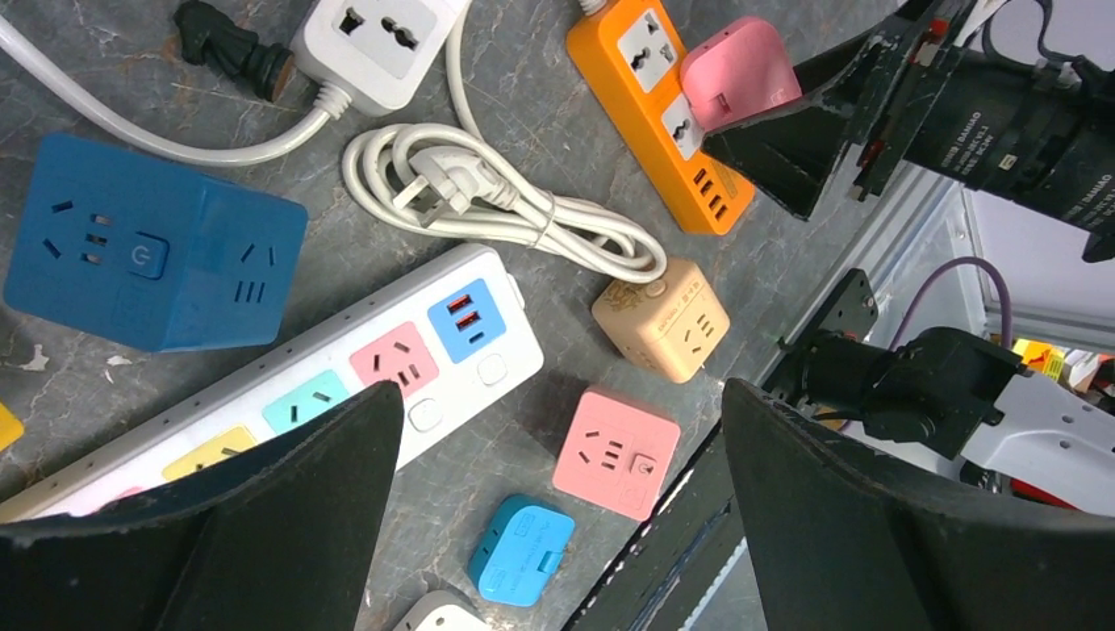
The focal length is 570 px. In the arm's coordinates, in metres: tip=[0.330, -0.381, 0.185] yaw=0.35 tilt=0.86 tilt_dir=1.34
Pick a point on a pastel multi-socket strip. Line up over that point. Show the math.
Pastel multi-socket strip: at (395, 362)
Where the gripper would land: (396, 308)
Offset right in the image ≈ -0.002 m
Offset up in the image ≈ -0.026 m
Image right, in the arm's axes = (cos(yaw), sin(yaw)) = (cos(0.35), sin(0.35)) = (0.939, 0.343)
Image up, in the arm's axes = (-sin(yaw), cos(yaw)) = (-0.343, 0.939)
Move = offset right × image right + offset up × image up = -0.002 × (0.939, 0.343) + (-0.026) × (-0.343, 0.939) = (0.007, -0.025) m
Goal = tip + move = (0.330, -0.381) + (0.007, -0.025) = (0.337, -0.406) m
Distance to move = √(0.007² + (-0.025)²) = 0.026 m
Lined up to begin with (within 0.02 m)? 0.026 ≥ 0.02, so no
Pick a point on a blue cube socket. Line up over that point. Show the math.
Blue cube socket: at (137, 255)
Where the gripper would land: (396, 308)
Offset right in the image ≈ -0.092 m
Offset up in the image ≈ 0.033 m
Image right, in the arm's axes = (cos(yaw), sin(yaw)) = (cos(0.35), sin(0.35)) = (0.939, 0.343)
Image up, in the arm's axes = (-sin(yaw), cos(yaw)) = (-0.343, 0.939)
Move = offset right × image right + offset up × image up = -0.092 × (0.939, 0.343) + 0.033 × (-0.343, 0.939) = (-0.098, -0.001) m
Goal = tip + move = (0.330, -0.381) + (-0.098, -0.001) = (0.232, -0.382) m
Distance to move = √((-0.098)² + (-0.001)²) = 0.098 m
Lined up to begin with (within 0.02 m)? 0.098 ≥ 0.02, so no
